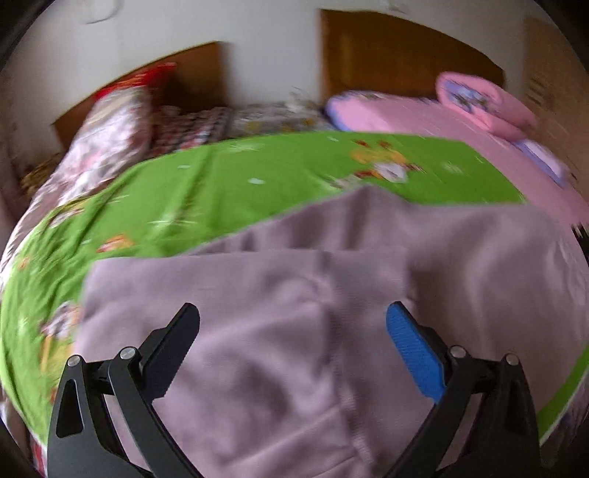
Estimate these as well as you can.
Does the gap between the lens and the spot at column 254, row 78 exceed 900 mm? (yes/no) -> yes
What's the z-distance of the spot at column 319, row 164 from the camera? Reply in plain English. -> Maybe 333 mm.
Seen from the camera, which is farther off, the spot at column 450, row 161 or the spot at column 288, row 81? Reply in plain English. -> The spot at column 288, row 81, I'd say.
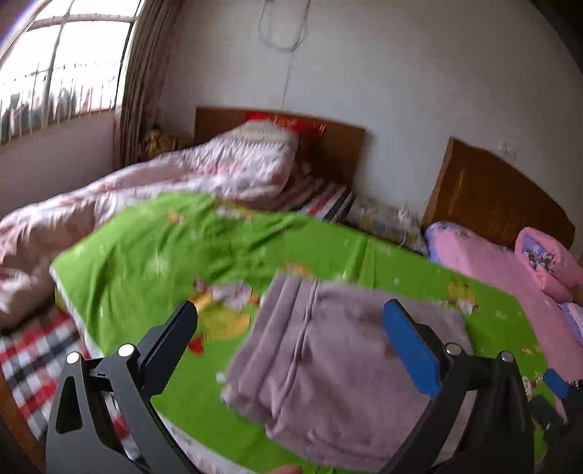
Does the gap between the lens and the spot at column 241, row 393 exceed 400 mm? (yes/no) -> no
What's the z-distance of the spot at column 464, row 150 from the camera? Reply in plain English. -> Maybe 1150 mm.
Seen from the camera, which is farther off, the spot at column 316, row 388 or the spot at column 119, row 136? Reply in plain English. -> The spot at column 119, row 136, I'd say.
